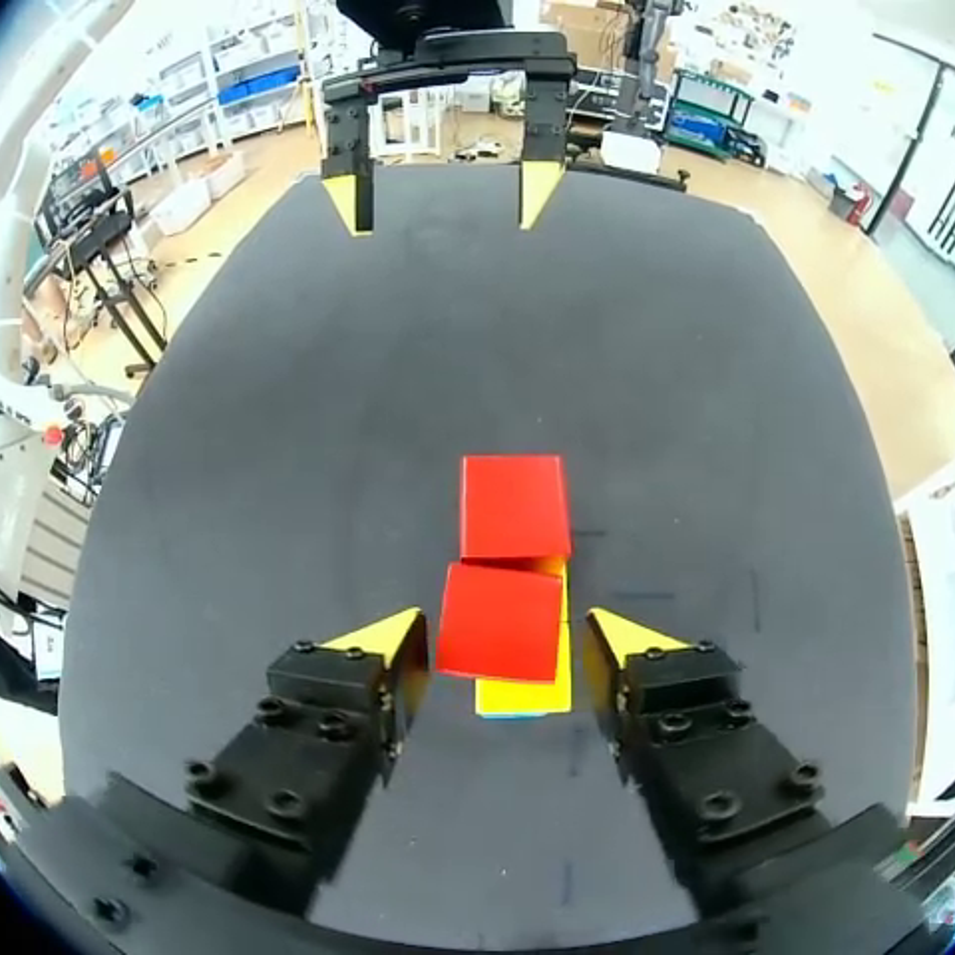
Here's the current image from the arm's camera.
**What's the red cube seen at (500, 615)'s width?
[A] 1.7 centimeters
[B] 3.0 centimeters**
B

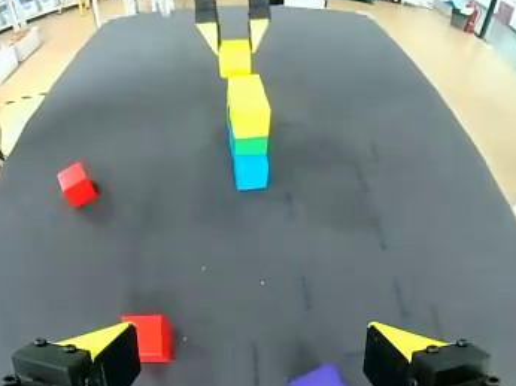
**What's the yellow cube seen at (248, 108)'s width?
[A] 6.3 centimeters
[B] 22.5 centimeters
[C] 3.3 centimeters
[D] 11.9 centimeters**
C

